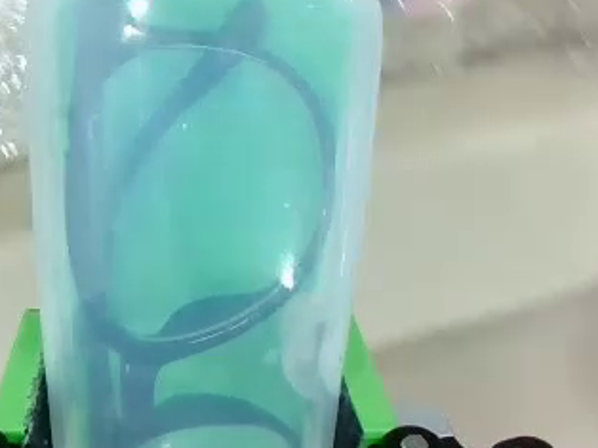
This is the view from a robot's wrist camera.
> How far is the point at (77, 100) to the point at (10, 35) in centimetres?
Approx. 21.2 centimeters.
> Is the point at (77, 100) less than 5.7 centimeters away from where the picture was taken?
No.
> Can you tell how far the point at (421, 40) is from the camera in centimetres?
Approx. 31.3 centimeters.
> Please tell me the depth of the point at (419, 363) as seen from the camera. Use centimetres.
Approx. 40.1 centimeters.
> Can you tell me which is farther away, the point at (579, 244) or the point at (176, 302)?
The point at (579, 244).
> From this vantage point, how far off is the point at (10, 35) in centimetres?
Approx. 28.7 centimeters.
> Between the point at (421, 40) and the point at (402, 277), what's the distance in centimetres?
Approx. 10.9 centimeters.
